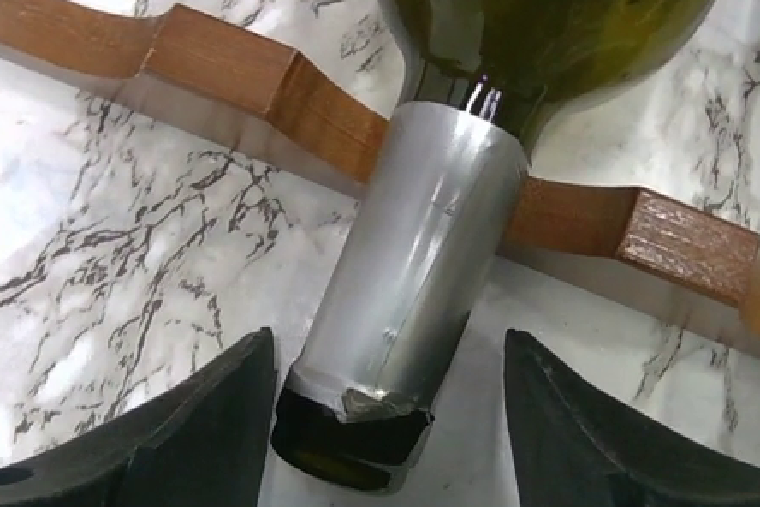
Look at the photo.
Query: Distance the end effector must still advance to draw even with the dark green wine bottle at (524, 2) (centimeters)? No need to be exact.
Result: 2
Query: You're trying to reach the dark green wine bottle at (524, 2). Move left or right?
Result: right
